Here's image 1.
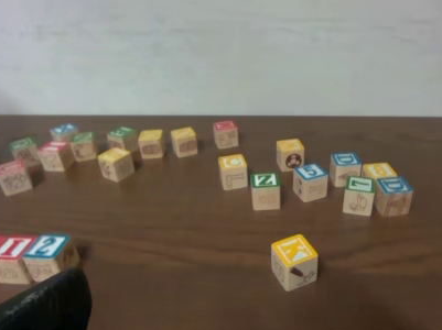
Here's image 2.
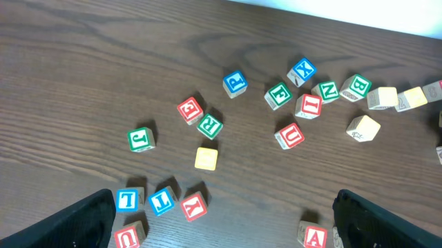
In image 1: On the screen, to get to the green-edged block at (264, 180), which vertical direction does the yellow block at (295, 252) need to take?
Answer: Up.
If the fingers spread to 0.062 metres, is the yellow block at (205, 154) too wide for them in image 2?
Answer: Nope.
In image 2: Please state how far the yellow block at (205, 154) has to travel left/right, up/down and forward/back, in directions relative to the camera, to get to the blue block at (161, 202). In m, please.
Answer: Left: 0.062 metres, down: 0.067 metres and back: 0.012 metres.
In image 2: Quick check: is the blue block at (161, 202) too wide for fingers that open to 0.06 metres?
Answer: Nope.
